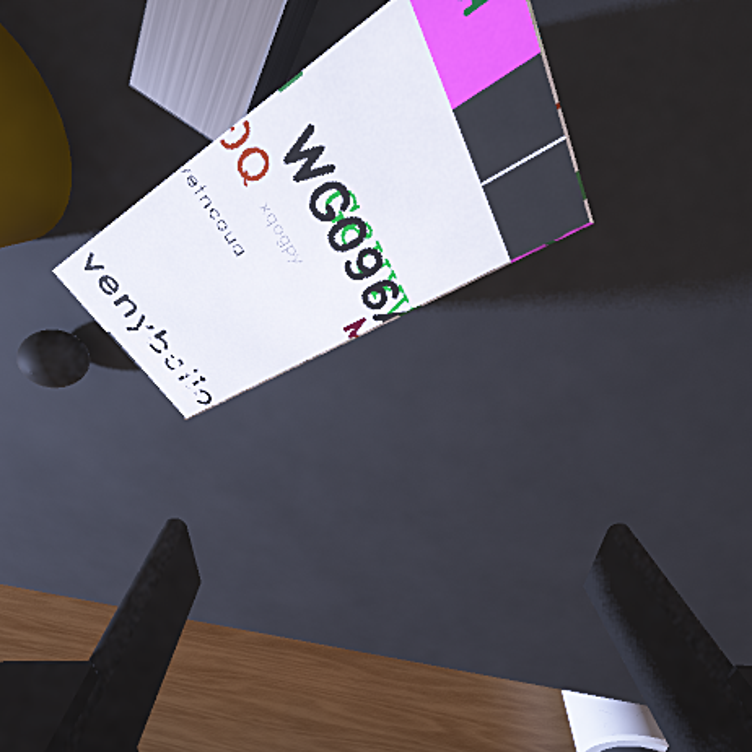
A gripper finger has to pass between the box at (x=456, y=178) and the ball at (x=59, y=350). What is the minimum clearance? Around 108 mm.
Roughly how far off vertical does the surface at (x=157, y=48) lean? Around 90°.
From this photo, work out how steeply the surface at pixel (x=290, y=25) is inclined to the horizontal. Around 90°.
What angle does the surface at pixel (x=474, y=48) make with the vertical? Around 90°.
